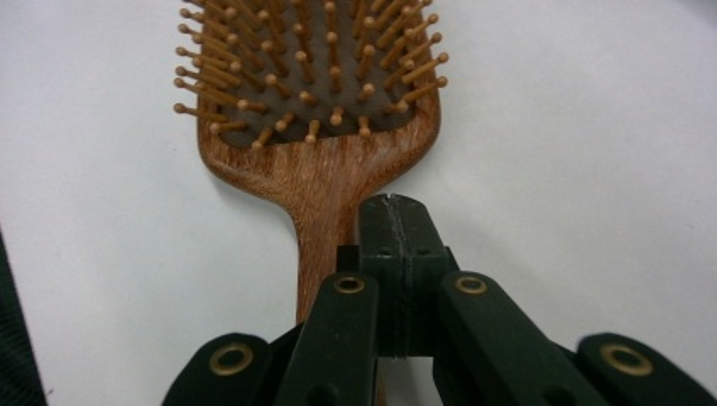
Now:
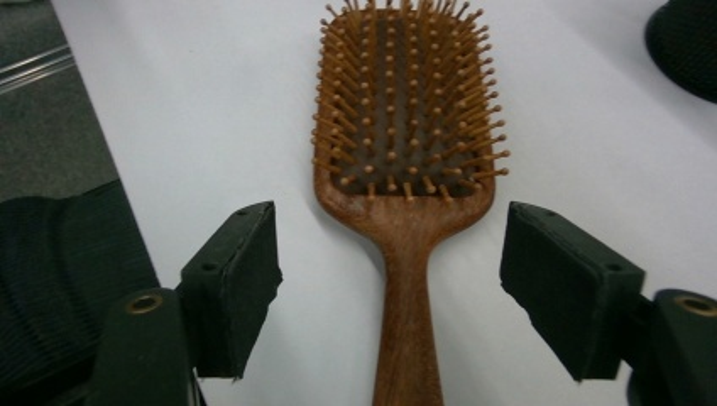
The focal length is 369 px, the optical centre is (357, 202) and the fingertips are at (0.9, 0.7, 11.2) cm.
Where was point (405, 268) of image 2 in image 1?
[320, 236]
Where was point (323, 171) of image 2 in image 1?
[207, 124]
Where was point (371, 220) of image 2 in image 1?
[272, 178]
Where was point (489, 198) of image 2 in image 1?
[433, 125]
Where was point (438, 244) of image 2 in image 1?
[369, 196]
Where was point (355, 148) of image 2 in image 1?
[240, 84]
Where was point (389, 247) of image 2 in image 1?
[299, 211]
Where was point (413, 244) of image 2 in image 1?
[330, 201]
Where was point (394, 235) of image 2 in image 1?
[304, 194]
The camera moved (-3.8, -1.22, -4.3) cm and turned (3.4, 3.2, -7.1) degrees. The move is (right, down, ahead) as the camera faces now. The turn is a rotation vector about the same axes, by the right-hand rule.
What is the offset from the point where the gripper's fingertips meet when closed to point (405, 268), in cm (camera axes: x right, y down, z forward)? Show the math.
Same point in image 1: (320, 236)
Lens distortion: small
With the camera's turn undone = (320, 236) rotated by (-3.4, -3.2, 7.1) degrees = (293, 252)
Shift in x = 293 - 405 = -112 px
Pixels from centre = 293 - 357 = -64 px
Depth = (focal length * move right - pixels from centre * move ahead) / shift = (369 * (-3.8) - (-64) * (-4.3)) / (-112) = (-1402.2 - 275.2) / (-112) = -1677.4 / (-112) = 15.0 cm
Right of the camera = (x - centre x) * depth / focal length = (405 - 357) * 15.0 / 369 = 2.0 cm
Down from the camera = (y - centre y) * depth / focal length = (268 - 202) * 15.0 / 369 = 2.7 cm
Offset = (right, down, depth) - fingertips = (2.0, 2.7, 15.0) - (0.9, 0.7, 11.2) = (1.1, 2.0, 3.8) cm
Is that point where the fingertips would close? no
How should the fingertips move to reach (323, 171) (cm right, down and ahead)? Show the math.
Same point in image 1: (207, 124)
Lens distortion: small
With the camera's turn undone = (207, 124) rotated by (-3.4, -3.2, 7.1) degrees = (194, 126)
Shift in x = 194 - 323 = -129 px
Pixels from centre = 194 - 357 = -163 px
Depth = (focal length * move right - pixels from centre * move ahead) / shift = (369 * (-3.8) - (-163) * (-4.3)) / (-129) = (-1402.2 - 700.9) / (-129) = -2103.1 / (-129) = 16.3 cm
Right of the camera = (x - centre x) * depth / focal length = (323 - 357) * 16.3 / 369 = -1.5 cm
Down from the camera = (y - centre y) * depth / focal length = (171 - 202) * 16.3 / 369 = -1.4 cm
Offset = (right, down, depth) - fingertips = (-1.5, -1.4, 16.3) - (0.9, 0.7, 11.2) = (-2.4, -2.1, 5.1) cm
Is that point where the fingertips would close? no
